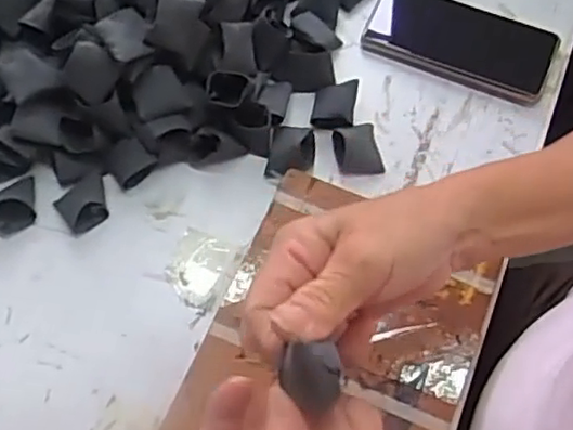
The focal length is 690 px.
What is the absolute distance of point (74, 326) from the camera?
52.0 centimetres

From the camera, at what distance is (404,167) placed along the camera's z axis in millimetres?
558

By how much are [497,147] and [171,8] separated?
0.924 ft

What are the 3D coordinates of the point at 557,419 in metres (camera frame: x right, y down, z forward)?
(0.152, 0.115, 0.387)

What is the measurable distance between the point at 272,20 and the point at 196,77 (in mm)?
79

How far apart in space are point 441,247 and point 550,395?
0.523 ft

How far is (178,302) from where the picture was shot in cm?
52.3

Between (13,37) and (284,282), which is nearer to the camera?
(284,282)

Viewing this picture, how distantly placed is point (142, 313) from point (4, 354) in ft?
0.32

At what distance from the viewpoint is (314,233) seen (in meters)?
0.31

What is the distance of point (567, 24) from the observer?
0.59 m

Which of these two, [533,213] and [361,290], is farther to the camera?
[533,213]

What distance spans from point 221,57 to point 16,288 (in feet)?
0.76

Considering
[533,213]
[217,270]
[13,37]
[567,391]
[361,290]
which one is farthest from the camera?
[13,37]

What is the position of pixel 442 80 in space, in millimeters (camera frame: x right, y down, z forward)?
(134, -115, 581)

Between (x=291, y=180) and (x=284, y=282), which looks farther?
(x=291, y=180)

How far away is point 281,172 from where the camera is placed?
0.54m

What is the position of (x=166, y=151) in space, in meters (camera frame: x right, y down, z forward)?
(-0.095, -0.051, 0.557)

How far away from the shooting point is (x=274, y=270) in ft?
1.02

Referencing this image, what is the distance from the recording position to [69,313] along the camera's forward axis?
524 millimetres

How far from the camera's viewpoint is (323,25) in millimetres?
579

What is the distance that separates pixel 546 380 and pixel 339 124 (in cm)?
24.6

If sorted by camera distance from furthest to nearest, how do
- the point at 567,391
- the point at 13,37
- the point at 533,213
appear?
1. the point at 13,37
2. the point at 567,391
3. the point at 533,213
